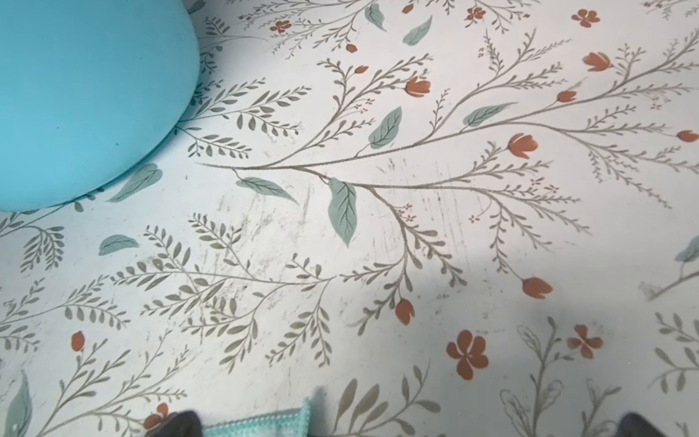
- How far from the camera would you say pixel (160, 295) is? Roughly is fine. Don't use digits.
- Two hundred nineteen millimetres.
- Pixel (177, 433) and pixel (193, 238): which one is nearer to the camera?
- Pixel (177, 433).
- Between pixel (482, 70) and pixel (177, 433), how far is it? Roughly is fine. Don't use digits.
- Two hundred thirty-three millimetres.
